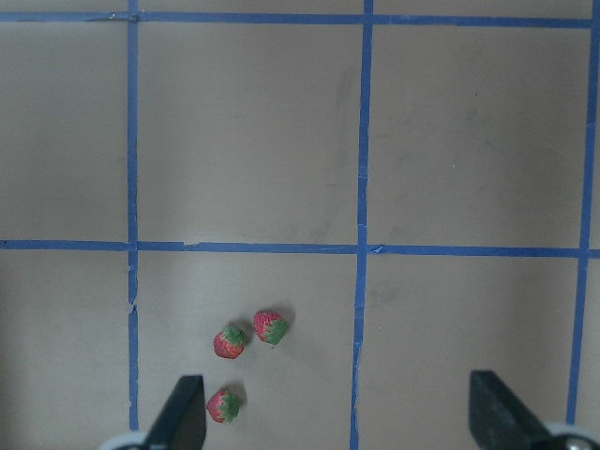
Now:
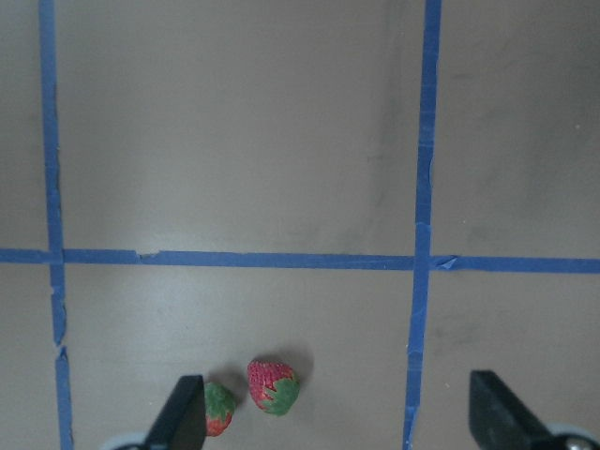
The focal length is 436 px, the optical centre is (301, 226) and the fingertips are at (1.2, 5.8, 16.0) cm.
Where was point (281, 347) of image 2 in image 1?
[275, 304]
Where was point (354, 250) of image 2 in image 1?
[320, 241]
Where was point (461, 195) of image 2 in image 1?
[385, 207]
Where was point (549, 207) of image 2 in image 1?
[439, 214]
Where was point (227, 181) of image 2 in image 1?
[242, 198]
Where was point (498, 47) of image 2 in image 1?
[404, 119]
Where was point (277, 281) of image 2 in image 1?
[272, 261]
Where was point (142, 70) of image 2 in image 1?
[191, 131]
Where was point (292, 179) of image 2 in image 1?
[282, 197]
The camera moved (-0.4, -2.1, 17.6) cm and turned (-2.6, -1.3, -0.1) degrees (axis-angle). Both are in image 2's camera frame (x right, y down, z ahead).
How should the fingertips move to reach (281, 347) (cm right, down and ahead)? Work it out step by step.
In image 1: (275, 304)
Lens distortion: small
Corrected for the turn = (275, 304) rotated by (2.6, 1.3, 0.1) degrees = (285, 284)
Parallax in y = 284 - 347 = -63 px
Pixels from centre = 284 - 226 = 58 px
Depth = (focal length * move down - pixels from centre * move ahead) / parallax = (436 * (-2.1) - 58 * 17.6) / (-63) = (-915.6 - 1020.8) / (-63) = -1936.4 / (-63) = 30.7 cm
Right of the camera = (x - centre x) * depth / focal length = (281 - 301) * 30.7 / 436 = -1.4 cm
Down from the camera = (y - centre y) * depth / focal length = (347 - 226) * 30.7 / 436 = 8.5 cm
Offset = (right, down, depth) - fingertips = (-1.4, 8.5, 30.7) - (1.2, 5.8, 16.0) = (-2.6, 2.7, 14.7) cm
Between the fingers? no
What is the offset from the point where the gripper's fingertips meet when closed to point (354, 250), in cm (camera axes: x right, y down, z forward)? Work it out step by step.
In image 1: (320, 241)
Lens distortion: small
Corrected for the turn = (320, 241) rotated by (2.6, 1.3, 0.1) degrees = (330, 221)
Parallax in y = 221 - 250 = -29 px
Pixels from centre = 221 - 226 = -5 px
Depth = (focal length * move down - pixels from centre * move ahead) / parallax = (436 * (-2.1) - (-5) * 17.6) / (-29) = (-915.6 - (-88)) / (-29) = -827.6 / (-29) = 28.5 cm
Right of the camera = (x - centre x) * depth / focal length = (354 - 301) * 28.5 / 436 = 3.5 cm
Down from the camera = (y - centre y) * depth / focal length = (250 - 226) * 28.5 / 436 = 1.6 cm
Offset = (right, down, depth) - fingertips = (3.5, 1.6, 28.5) - (1.2, 5.8, 16.0) = (2.3, -4.2, 12.5) cm
Between the fingers? no
